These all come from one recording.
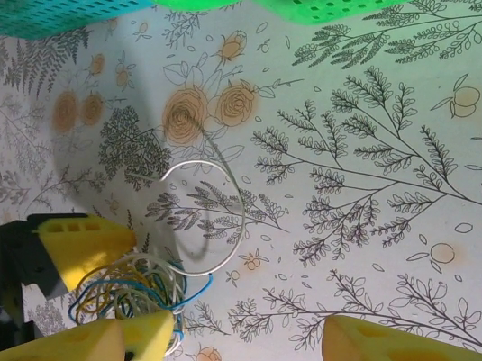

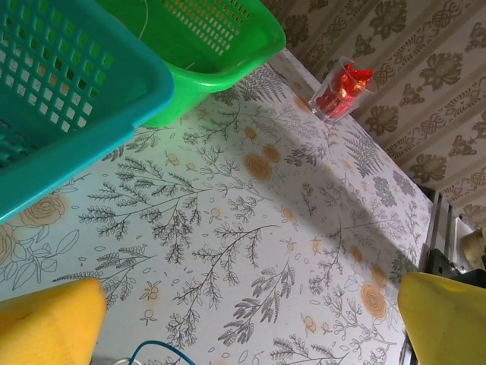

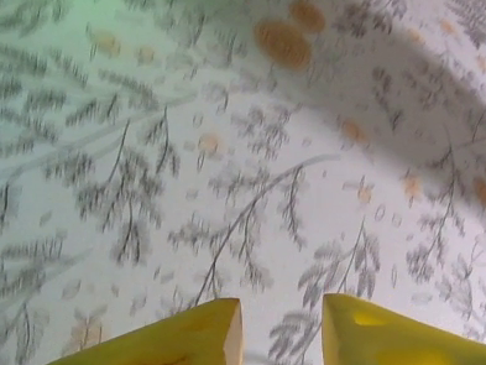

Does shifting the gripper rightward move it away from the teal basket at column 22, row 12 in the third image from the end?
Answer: yes
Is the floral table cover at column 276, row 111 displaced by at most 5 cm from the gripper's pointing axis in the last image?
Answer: yes
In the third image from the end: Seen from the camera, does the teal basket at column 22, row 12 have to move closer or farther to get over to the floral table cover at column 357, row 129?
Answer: closer
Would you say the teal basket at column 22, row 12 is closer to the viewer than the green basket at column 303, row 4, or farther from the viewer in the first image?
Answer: farther
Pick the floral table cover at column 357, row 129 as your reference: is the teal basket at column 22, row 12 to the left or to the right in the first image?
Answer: left
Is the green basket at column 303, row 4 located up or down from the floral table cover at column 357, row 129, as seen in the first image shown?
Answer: up
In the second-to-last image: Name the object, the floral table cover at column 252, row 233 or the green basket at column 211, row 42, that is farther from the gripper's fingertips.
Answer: the green basket
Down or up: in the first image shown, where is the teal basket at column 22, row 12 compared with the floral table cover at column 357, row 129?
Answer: up
